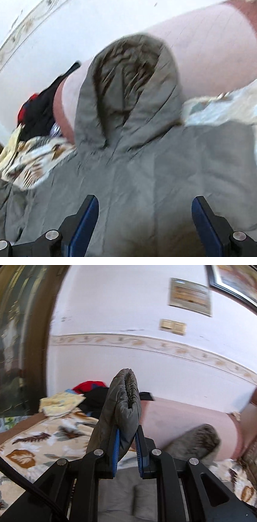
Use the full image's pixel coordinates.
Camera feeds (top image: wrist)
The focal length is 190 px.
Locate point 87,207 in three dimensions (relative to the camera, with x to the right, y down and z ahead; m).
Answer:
(-0.024, 0.043, 0.095)

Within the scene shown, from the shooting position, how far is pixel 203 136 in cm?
24.9

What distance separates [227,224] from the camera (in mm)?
72

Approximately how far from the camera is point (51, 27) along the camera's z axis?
715 mm

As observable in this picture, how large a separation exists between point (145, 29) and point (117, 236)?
2.172 feet

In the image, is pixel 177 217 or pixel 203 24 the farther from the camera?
pixel 203 24

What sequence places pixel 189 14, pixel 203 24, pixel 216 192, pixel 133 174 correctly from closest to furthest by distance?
pixel 216 192 < pixel 133 174 < pixel 203 24 < pixel 189 14

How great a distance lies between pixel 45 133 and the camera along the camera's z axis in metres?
0.75

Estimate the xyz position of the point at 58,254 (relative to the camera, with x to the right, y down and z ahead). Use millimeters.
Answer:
(-32, 52, 61)

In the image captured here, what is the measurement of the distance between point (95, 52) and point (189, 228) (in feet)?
2.54

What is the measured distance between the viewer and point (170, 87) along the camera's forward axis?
1.133 feet

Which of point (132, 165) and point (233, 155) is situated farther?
point (132, 165)

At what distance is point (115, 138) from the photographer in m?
0.46

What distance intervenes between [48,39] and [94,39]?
0.778 feet

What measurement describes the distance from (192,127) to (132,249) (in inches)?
8.84

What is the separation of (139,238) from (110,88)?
1.134 ft

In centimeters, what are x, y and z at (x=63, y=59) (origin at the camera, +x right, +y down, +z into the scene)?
(-31.1, -33.5, 80.5)

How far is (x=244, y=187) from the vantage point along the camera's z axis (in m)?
0.16

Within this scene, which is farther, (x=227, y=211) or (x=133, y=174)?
(x=133, y=174)

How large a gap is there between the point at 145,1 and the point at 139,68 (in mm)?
391

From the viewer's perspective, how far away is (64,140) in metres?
0.71

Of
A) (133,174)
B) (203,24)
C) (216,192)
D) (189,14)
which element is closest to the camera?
(216,192)

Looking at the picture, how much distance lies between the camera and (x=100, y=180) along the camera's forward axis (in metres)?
0.33
